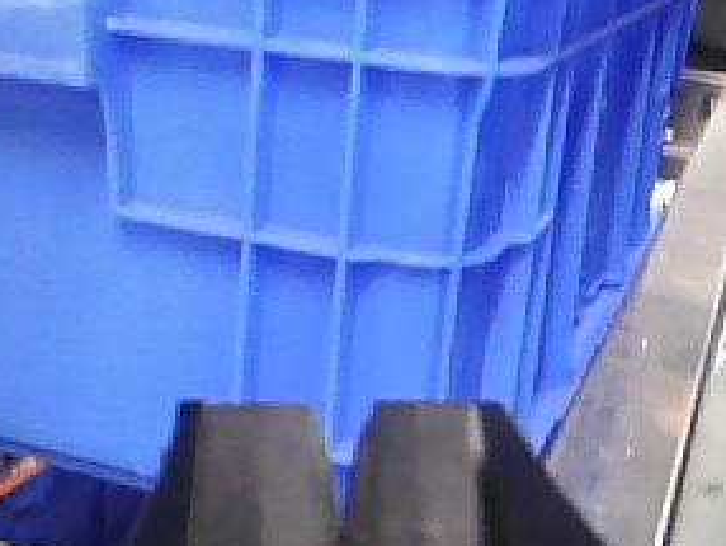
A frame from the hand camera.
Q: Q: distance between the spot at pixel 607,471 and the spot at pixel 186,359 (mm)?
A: About 134 millimeters.
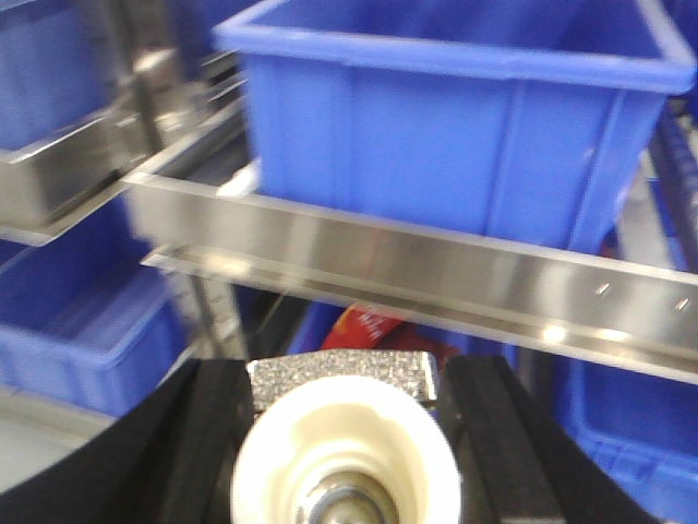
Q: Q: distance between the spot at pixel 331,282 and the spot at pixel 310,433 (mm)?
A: About 420 millimeters.
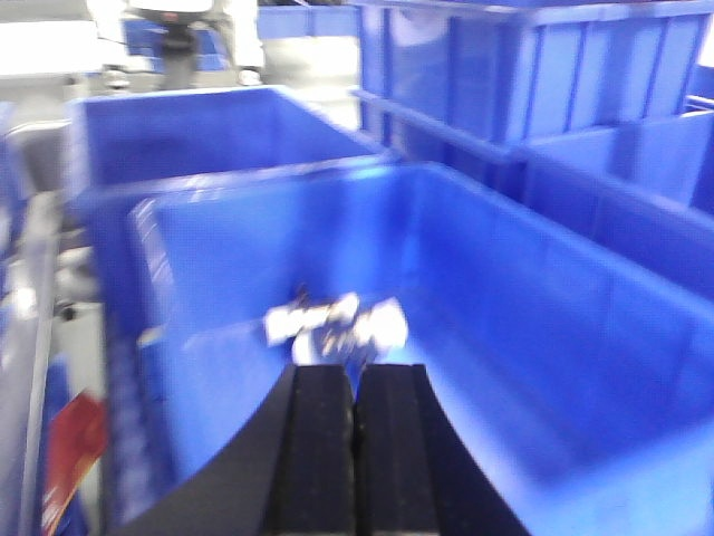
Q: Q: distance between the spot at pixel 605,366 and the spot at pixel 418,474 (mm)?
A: About 392 millimeters.
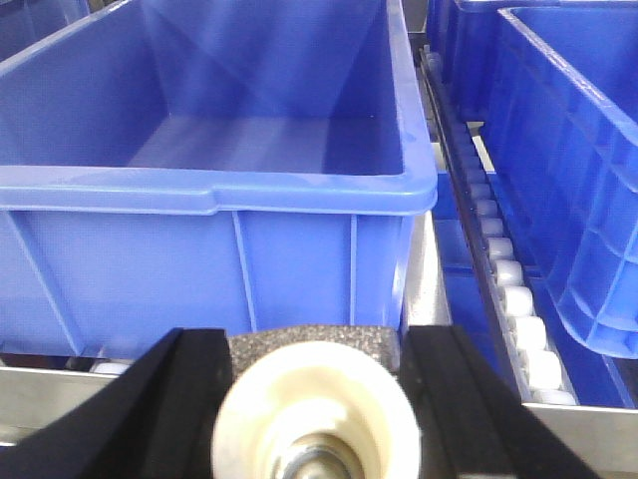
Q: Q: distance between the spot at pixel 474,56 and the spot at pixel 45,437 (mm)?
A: About 640 millimeters.
